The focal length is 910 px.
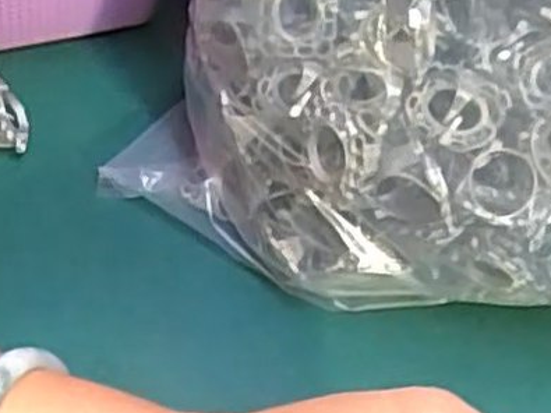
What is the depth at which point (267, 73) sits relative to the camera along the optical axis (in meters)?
0.314

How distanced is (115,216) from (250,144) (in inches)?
3.04

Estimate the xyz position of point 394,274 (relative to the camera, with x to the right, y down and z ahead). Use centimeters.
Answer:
(4.2, 2.4, 32.9)

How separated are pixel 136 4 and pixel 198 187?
0.328ft

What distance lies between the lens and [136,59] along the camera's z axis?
0.421m

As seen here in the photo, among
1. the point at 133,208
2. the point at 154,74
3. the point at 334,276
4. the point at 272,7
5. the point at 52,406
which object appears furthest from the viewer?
the point at 154,74

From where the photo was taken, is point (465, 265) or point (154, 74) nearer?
point (465, 265)

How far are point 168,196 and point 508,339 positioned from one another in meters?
0.145

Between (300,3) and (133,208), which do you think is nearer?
(300,3)

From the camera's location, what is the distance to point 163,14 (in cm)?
43.5

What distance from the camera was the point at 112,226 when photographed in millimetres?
368

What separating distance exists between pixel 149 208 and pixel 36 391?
0.139 meters

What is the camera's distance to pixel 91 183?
1.237 feet

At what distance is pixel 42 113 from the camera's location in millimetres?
396

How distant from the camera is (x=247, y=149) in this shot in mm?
330

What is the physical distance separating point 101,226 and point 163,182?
0.032m

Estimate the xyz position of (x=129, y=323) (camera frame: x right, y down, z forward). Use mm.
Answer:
(-56, 45, 345)

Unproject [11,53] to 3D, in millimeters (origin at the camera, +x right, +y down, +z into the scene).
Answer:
(-121, -70, 411)

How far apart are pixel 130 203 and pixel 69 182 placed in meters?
0.028

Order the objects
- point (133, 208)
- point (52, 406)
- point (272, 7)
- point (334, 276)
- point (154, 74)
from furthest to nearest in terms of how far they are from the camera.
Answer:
1. point (154, 74)
2. point (133, 208)
3. point (334, 276)
4. point (272, 7)
5. point (52, 406)

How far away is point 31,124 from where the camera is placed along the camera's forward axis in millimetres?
392

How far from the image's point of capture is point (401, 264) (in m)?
0.326

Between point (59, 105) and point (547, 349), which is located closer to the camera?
point (547, 349)
